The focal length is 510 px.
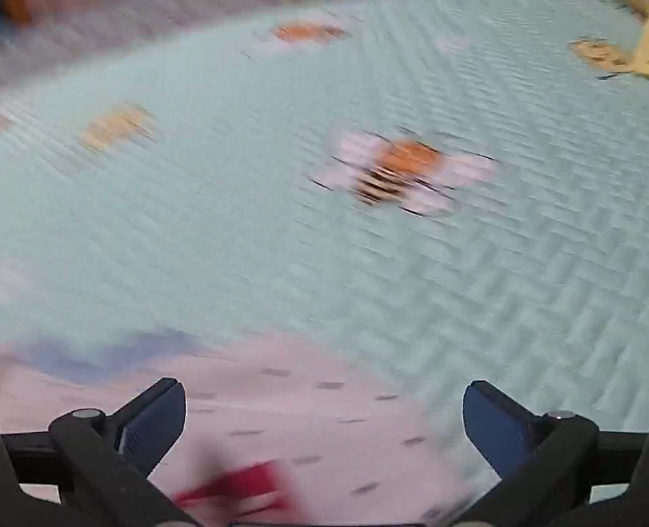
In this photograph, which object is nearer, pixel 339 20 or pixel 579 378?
pixel 579 378

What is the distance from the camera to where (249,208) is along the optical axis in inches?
15.17

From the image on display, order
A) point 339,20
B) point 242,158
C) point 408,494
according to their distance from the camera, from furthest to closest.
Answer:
point 339,20
point 242,158
point 408,494

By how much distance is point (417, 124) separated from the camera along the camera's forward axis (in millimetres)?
435

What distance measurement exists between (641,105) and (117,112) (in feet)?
2.010

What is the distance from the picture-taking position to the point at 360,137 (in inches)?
17.13

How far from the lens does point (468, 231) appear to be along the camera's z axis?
32.0 centimetres

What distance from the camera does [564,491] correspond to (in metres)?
0.071

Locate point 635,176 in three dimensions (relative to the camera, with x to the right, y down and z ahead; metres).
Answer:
(0.235, -0.066, 0.330)

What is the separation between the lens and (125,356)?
0.970ft

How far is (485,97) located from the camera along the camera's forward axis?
45.5 centimetres

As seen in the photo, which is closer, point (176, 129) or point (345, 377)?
point (345, 377)

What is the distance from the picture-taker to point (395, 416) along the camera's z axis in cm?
23.4

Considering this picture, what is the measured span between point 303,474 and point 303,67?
499 millimetres

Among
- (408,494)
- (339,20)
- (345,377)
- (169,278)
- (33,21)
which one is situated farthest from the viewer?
(33,21)

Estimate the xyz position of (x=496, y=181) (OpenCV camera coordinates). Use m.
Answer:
(0.126, -0.061, 0.355)

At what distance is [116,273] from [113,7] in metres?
1.399

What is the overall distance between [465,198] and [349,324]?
0.435 ft

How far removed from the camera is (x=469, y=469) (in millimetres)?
206

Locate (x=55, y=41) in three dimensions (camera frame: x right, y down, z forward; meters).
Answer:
(-0.756, -0.624, 1.190)

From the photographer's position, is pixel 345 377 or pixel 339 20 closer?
pixel 345 377

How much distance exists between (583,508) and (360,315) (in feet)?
0.755

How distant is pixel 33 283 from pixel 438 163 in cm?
34.0
